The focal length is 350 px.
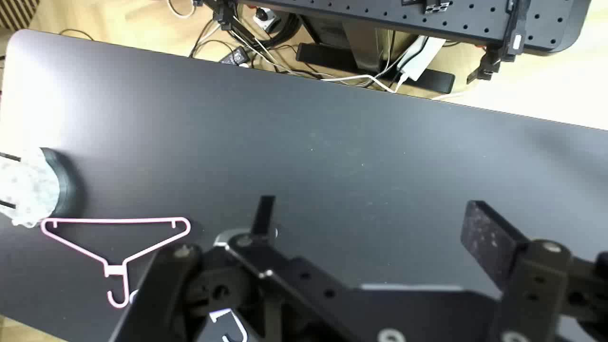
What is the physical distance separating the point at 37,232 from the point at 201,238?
42.7 cm

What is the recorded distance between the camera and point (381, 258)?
2.137 feet

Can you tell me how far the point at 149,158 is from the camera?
0.739 m

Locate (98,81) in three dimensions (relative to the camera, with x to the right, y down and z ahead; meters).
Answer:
(-0.447, -0.197, 0.751)

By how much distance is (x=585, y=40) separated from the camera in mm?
1303

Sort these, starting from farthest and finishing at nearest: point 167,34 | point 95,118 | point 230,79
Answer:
point 167,34, point 95,118, point 230,79

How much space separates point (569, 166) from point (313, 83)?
17.85 inches

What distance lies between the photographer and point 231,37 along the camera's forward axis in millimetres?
1696

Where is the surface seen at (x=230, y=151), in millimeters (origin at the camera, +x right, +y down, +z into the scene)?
(-151, -43, 697)

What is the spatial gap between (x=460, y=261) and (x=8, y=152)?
1.016 m

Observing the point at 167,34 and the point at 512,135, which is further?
the point at 167,34

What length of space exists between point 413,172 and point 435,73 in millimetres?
942

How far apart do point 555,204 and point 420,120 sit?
26.0 cm

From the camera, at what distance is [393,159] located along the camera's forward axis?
2.070ft

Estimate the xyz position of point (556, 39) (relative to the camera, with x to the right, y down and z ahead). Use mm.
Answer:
(399, -212, 554)

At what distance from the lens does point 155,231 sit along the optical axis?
75.1 centimetres

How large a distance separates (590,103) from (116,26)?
2208mm

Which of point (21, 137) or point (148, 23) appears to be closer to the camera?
point (21, 137)

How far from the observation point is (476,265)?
0.616 m

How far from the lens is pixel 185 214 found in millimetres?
730

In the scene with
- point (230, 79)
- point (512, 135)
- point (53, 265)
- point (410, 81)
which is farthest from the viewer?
point (410, 81)

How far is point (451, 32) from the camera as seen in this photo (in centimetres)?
59.3

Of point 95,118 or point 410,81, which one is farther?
point 410,81
